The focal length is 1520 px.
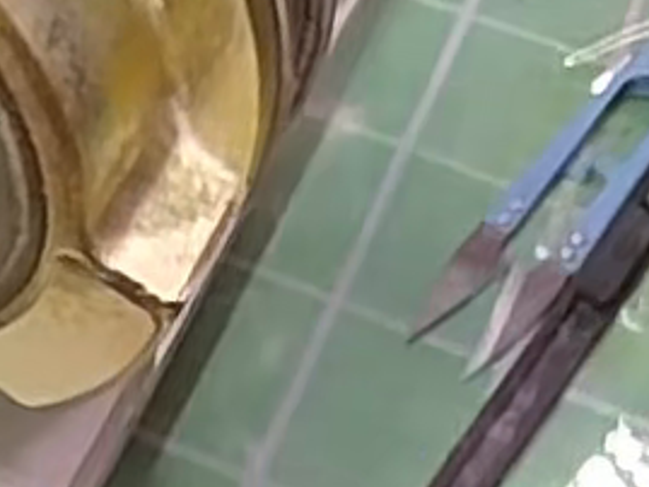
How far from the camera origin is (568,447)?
0.322 m

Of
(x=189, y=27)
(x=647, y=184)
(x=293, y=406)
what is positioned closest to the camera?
(x=189, y=27)

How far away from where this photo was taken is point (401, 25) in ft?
1.264

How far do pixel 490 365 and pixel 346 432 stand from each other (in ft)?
0.118

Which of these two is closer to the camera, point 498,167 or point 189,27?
point 189,27

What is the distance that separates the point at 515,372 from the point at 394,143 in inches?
2.64

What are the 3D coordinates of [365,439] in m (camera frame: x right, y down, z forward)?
(0.008, 0.041, 0.317)

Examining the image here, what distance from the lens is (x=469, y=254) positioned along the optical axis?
0.344 meters

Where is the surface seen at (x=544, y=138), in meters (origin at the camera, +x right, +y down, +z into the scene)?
(0.053, -0.025, 0.375)

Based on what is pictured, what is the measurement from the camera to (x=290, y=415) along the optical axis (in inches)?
12.51

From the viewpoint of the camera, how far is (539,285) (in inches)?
13.51

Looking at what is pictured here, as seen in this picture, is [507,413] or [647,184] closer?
[507,413]

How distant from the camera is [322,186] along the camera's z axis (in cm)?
35.7

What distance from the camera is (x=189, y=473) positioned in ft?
1.008

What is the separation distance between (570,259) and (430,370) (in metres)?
0.043

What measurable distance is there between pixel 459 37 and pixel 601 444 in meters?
0.114

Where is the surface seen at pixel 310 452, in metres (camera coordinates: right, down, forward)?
(-0.003, 0.043, 0.314)

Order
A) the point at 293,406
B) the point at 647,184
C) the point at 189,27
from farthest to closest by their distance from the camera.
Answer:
the point at 647,184
the point at 293,406
the point at 189,27

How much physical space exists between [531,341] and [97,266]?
184 mm

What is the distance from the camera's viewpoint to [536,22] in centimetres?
39.4

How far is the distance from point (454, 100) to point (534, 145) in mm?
22

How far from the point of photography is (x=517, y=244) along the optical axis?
348 mm

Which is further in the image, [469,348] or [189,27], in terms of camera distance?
[469,348]
